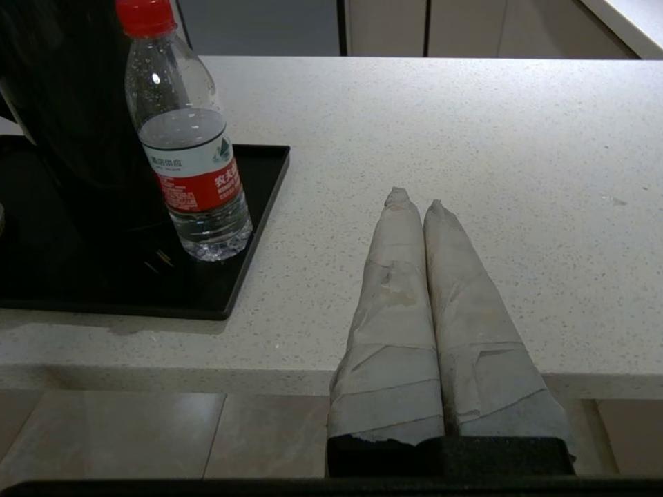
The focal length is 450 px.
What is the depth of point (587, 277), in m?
0.398
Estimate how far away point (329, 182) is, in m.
0.498
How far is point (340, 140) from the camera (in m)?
0.562
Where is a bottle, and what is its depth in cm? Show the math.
Pixel: (191, 151)
Edges: (139, 139), (221, 115)
Size in the image = √((221 − 139)² + (139 − 115)²) = 85 px
Actual size ≈ 6.1 cm
Distance = focal length × actual size ÷ size in the image = 450 × 6.1 ÷ 85 = 32.3 cm
